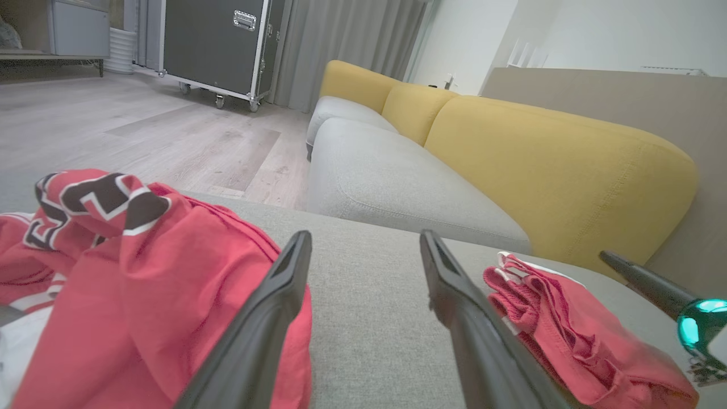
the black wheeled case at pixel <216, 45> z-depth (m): 2.050
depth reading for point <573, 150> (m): 0.737
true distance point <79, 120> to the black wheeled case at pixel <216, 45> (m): 1.153
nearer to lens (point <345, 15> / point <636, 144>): point <636, 144>
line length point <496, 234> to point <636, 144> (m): 0.383
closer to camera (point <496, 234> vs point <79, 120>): point <496, 234>
